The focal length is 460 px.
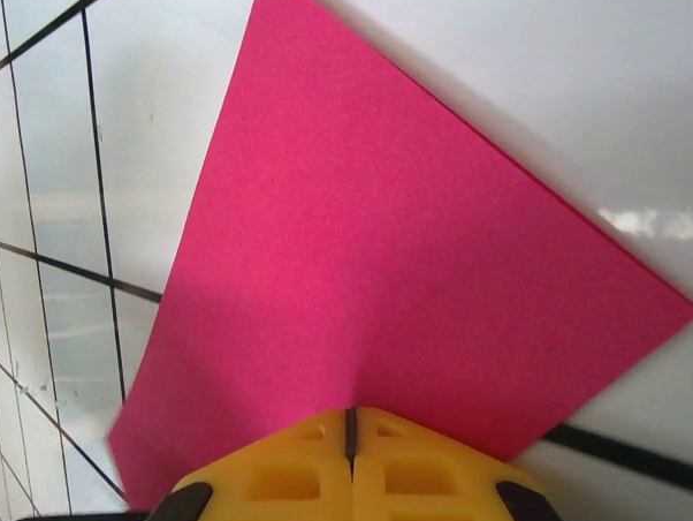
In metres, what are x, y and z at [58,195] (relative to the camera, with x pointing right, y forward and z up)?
(-0.130, 0.203, 0.029)

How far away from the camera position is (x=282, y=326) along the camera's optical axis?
0.11 m

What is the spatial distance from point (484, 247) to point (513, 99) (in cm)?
2.2

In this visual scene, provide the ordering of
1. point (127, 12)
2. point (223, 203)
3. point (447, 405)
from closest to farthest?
point (447, 405) < point (223, 203) < point (127, 12)

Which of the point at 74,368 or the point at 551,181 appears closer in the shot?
the point at 551,181

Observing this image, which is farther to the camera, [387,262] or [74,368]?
[74,368]

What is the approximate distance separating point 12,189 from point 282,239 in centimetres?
23.7

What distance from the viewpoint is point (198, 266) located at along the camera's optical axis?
12.8 centimetres

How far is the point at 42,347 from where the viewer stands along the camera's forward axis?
0.26 metres

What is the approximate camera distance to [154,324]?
152 mm

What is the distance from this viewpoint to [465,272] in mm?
74

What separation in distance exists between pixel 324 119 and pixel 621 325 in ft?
0.20

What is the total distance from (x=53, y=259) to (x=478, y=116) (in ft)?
0.74

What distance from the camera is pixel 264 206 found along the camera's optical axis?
0.10 meters

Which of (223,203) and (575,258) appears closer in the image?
(575,258)

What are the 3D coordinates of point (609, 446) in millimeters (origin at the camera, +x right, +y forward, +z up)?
(37, 63, -26)

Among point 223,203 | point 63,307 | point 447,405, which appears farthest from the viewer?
point 63,307

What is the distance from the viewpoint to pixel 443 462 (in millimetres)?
69

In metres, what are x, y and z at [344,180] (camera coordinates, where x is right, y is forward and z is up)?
(0.000, 0.088, 0.015)

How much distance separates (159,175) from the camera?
13.8 cm

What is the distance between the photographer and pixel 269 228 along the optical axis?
0.341 ft

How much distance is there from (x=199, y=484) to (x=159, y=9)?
0.12 m
